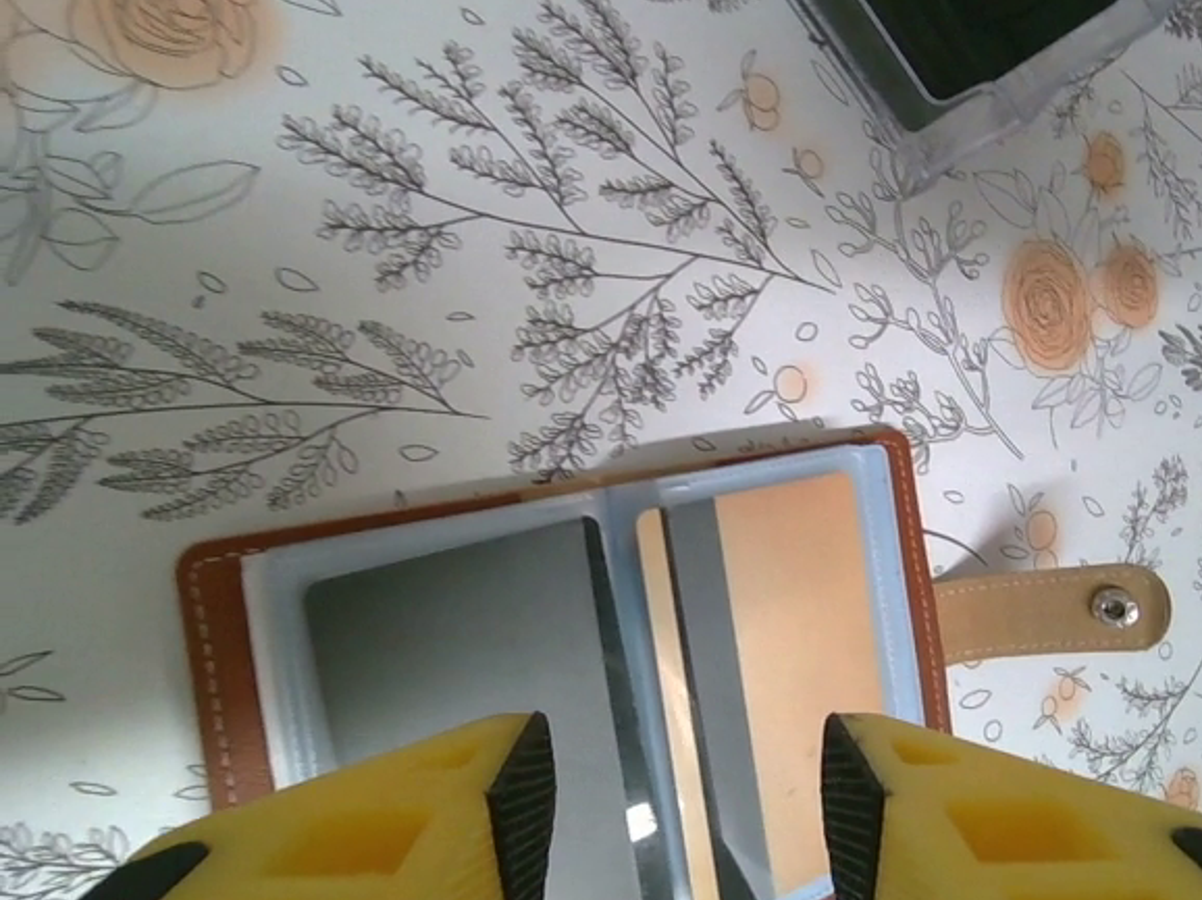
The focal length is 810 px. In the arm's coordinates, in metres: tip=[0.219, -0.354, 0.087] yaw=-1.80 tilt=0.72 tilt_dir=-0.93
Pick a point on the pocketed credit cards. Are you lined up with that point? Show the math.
Pocketed credit cards: pixel (450, 620)
Spot straight below the gripper: (521, 669)
Gap right in the image ≈ -0.013 m
Gap up in the image ≈ 0.009 m
Image right, in the arm's axes = (cos(yaw), sin(yaw)) = (cos(-1.80), sin(-1.80)) = (-0.227, -0.974)
Image up, in the arm's axes = (-sin(yaw), cos(yaw)) = (0.974, -0.227)
Move = gap right * image right + gap up * image up = -0.013 * (-0.227, -0.974) + 0.009 * (0.974, -0.227) = (0.012, 0.011) m
Target = tip + move = (0.219, -0.354) + (0.012, 0.011) = (0.231, -0.343) m
Length of the move = sqrt(0.012^2 + 0.011^2) = 0.016 m
Lined up (within 0.02 m)? 0.016 < 0.02, so yes
